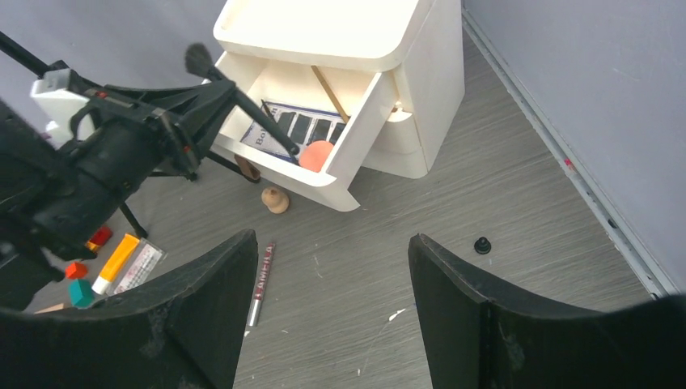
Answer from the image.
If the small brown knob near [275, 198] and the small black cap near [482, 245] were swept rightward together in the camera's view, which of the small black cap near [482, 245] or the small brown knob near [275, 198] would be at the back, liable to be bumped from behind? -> the small brown knob
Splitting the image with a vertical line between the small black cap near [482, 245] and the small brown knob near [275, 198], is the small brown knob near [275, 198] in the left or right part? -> left
